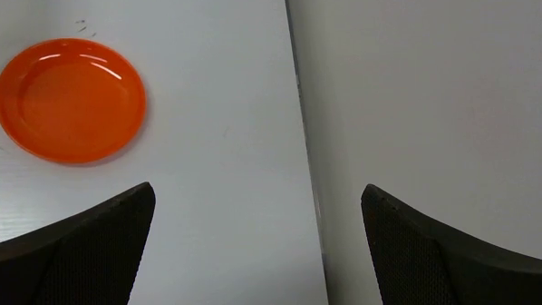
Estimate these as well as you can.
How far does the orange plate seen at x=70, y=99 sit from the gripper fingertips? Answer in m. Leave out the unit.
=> 0.35
